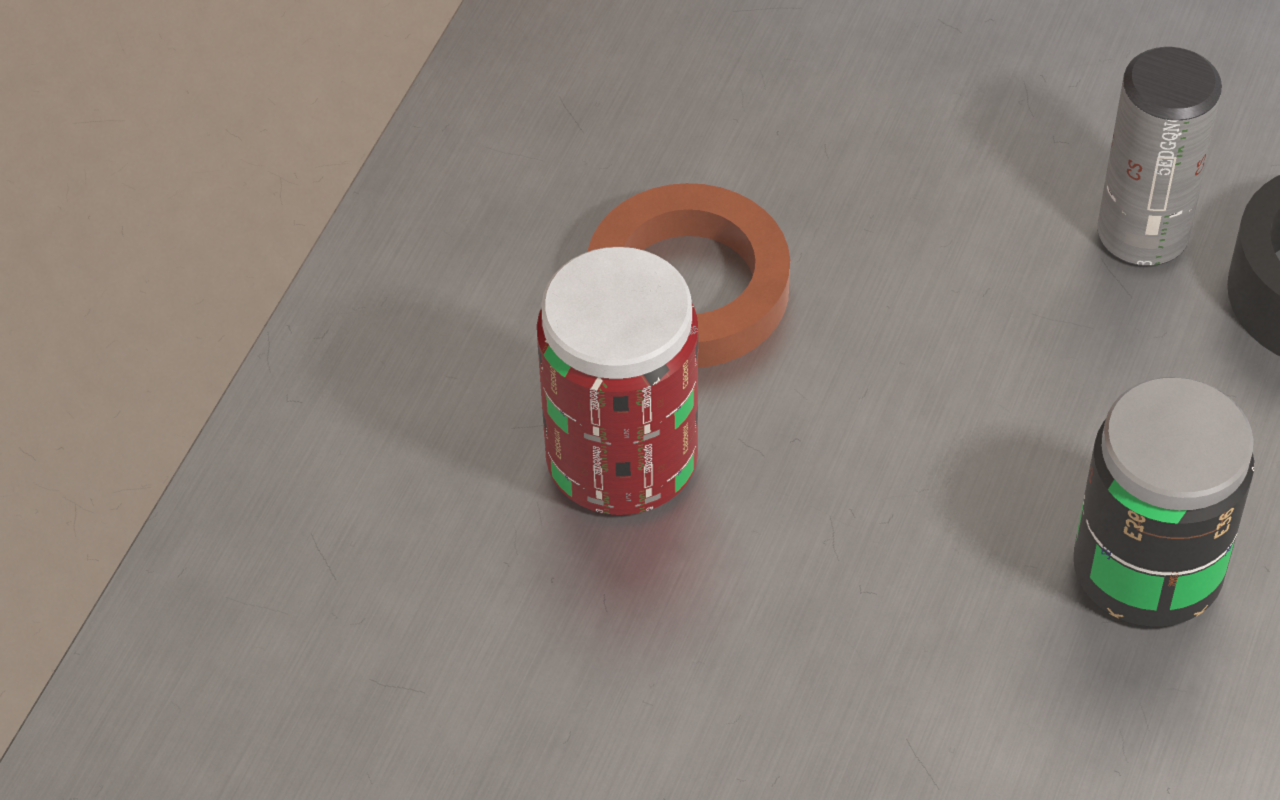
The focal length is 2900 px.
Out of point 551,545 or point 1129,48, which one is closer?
point 551,545

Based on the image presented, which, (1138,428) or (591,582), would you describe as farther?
(591,582)

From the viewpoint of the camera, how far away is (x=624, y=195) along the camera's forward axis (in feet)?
5.585

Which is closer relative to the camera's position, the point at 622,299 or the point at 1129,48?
the point at 622,299

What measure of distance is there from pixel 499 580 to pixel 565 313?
16.1 centimetres

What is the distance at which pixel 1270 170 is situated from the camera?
170.6cm

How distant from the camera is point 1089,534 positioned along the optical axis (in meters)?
1.496

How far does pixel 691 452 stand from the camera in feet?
5.113

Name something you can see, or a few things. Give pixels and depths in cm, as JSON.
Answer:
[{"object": "jar", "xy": [619, 380], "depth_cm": 147.1}, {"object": "can", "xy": [1158, 155], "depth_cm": 158.3}]

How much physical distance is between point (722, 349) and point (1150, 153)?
0.846 feet

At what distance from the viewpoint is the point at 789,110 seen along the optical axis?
173.9cm

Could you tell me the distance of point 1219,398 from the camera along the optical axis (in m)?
1.458

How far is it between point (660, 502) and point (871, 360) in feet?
0.512

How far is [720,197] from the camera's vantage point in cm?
166.9

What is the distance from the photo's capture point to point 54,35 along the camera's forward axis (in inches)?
104.30

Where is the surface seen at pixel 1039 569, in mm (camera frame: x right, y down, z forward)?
(213, 90, 1546)

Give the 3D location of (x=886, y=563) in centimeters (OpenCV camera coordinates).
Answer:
(13.2, 8.7, 154.9)

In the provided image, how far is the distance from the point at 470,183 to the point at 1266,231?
0.459 m
